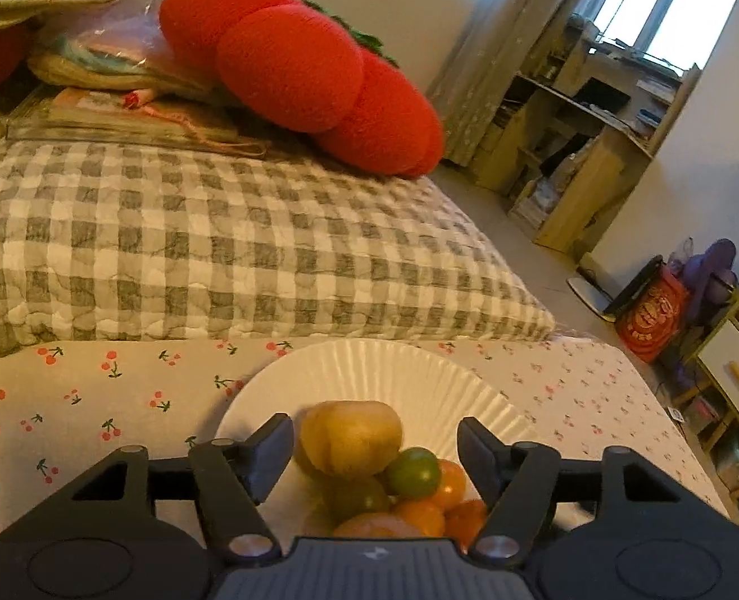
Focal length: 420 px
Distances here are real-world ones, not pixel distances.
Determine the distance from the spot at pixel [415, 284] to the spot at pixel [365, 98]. approx. 17.4 cm
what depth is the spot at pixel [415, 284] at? approx. 34.2 cm
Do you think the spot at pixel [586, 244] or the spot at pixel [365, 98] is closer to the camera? the spot at pixel [365, 98]
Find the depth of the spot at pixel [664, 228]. approx. 153.4 cm
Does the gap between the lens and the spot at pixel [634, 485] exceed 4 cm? yes
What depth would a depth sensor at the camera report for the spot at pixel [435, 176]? approx. 210.8 cm
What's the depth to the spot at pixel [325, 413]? approx. 19.0 cm
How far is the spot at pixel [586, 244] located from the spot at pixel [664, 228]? approx. 48.7 cm
